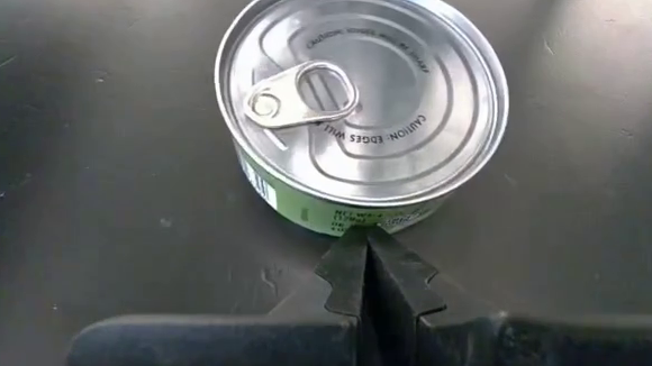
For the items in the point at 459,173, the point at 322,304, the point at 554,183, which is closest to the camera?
the point at 322,304

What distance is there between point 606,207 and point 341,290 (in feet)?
0.396

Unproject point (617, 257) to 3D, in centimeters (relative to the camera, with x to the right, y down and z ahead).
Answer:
(10.1, 2.6, 12.3)

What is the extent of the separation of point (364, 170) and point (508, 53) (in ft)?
0.360

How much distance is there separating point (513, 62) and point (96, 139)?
0.559ft

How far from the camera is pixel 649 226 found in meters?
0.129

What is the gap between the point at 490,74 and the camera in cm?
10.6

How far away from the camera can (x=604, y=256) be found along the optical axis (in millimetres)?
123

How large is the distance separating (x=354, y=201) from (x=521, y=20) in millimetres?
142

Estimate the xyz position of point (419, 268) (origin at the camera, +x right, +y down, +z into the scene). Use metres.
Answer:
(0.020, 0.018, 0.076)

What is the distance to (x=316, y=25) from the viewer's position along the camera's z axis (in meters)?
0.113

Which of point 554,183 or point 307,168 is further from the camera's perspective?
point 554,183

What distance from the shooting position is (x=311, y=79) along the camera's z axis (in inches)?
4.21

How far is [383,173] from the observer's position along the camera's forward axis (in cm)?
9.8

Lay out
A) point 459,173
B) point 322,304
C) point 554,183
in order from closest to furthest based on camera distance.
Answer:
point 322,304 → point 459,173 → point 554,183

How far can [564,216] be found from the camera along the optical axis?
128 mm

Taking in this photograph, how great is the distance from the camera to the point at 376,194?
95 mm

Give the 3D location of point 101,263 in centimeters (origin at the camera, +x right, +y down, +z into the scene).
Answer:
(-6.7, 2.4, 11.0)

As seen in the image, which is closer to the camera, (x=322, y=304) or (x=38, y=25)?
(x=322, y=304)

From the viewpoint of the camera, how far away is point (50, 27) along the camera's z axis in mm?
147

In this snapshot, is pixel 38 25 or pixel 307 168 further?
pixel 38 25

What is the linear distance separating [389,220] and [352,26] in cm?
6.1

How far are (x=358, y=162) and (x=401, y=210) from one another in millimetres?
17
